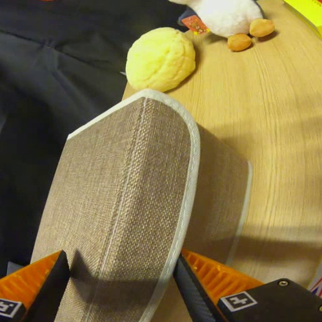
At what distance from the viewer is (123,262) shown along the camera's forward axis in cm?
10.9

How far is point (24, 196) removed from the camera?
0.769 m

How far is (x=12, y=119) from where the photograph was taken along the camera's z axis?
727mm

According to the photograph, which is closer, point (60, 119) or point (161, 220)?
point (161, 220)

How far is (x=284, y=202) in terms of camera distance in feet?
0.661

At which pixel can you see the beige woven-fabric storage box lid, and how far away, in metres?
(122, 211), 0.117 metres

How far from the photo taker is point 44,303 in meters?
0.071

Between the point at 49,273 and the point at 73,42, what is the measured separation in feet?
3.169

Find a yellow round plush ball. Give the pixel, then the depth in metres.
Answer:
(160,59), 0.345 metres

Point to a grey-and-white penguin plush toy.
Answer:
(213, 4)

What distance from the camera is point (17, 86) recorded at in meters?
0.729

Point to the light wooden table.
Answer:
(316,114)

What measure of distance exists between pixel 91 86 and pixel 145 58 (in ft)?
1.912

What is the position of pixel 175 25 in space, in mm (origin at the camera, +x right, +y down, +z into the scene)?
(79, -526, 587)

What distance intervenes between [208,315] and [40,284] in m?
0.088

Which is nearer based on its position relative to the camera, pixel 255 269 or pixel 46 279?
pixel 46 279

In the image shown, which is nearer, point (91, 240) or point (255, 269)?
point (91, 240)

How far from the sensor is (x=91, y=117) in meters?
0.879

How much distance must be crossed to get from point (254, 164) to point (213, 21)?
28.4 cm

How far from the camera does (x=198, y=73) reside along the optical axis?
38.9 centimetres

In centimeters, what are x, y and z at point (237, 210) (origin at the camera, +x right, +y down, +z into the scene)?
(8.6, 6.0, 21.6)
